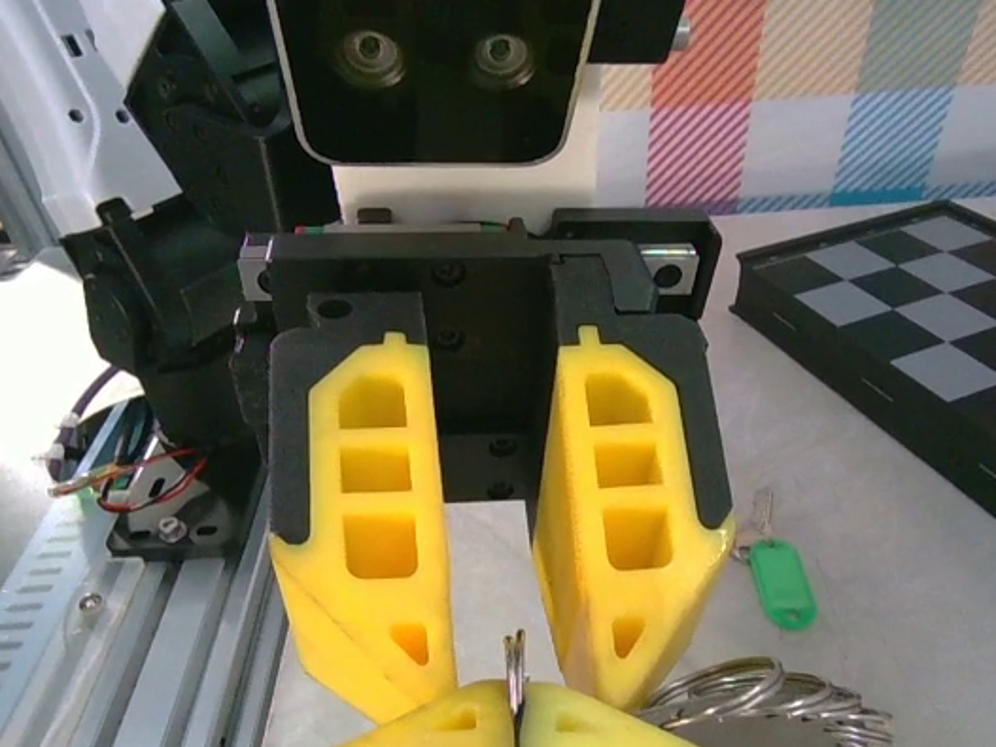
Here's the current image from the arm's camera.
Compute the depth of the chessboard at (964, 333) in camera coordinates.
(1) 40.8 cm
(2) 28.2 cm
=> (1) 40.8 cm
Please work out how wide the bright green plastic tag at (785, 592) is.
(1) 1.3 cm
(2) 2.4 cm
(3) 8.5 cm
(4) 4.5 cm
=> (2) 2.4 cm
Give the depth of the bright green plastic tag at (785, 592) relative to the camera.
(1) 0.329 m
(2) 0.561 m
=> (1) 0.329 m
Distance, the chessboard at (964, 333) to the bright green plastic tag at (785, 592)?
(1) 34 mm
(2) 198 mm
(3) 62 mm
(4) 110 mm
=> (2) 198 mm
